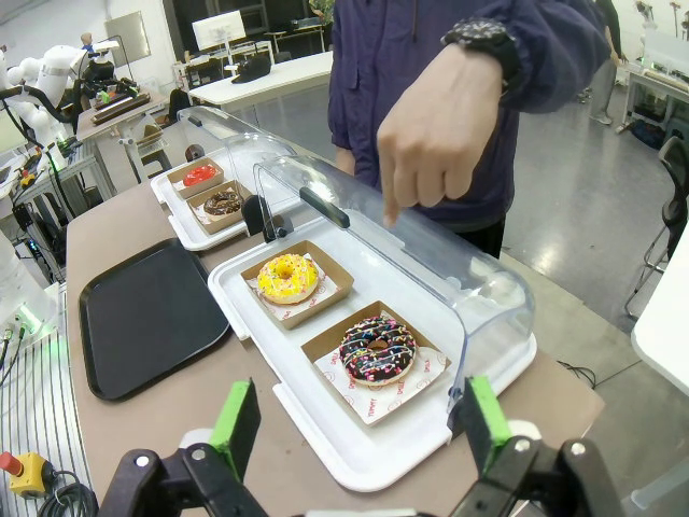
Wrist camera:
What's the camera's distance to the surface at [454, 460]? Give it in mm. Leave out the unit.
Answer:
358
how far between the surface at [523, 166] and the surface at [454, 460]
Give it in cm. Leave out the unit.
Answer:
240
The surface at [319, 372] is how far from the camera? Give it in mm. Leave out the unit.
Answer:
468
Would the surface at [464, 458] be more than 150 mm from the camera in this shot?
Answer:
yes
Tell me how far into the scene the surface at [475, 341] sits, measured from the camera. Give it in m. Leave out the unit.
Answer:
0.32
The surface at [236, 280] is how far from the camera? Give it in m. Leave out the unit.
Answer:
0.62
